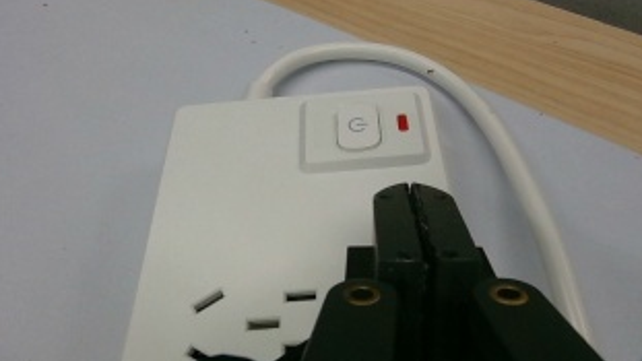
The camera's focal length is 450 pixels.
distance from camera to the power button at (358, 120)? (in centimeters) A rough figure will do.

14 cm.

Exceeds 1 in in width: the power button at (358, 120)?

No.

